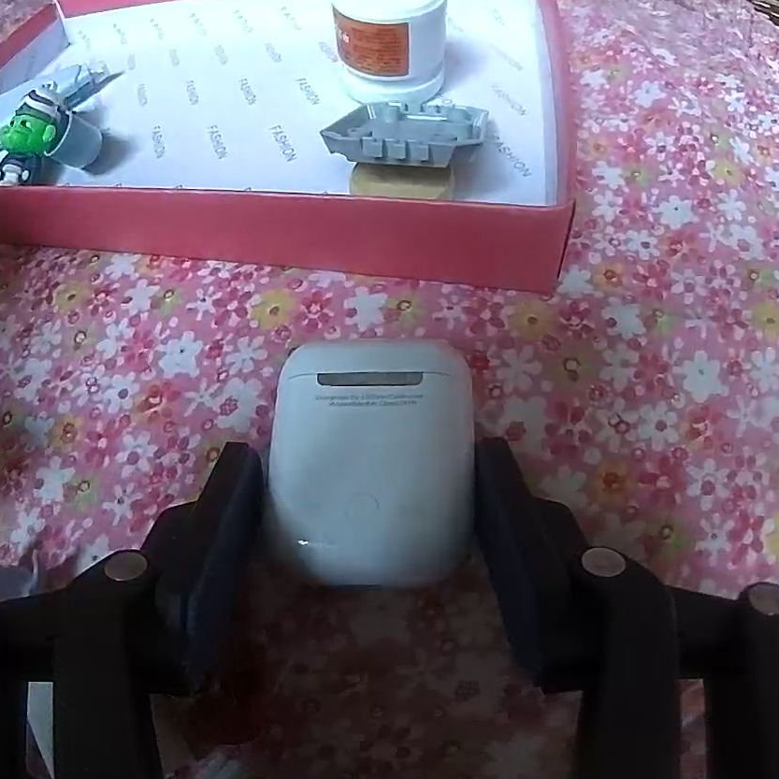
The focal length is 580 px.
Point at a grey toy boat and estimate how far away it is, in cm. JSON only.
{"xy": [405, 134], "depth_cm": 17.2}
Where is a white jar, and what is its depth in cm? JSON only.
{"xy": [387, 35], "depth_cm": 17.7}
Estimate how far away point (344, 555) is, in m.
0.10
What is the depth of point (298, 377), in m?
0.12
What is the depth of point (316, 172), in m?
0.19
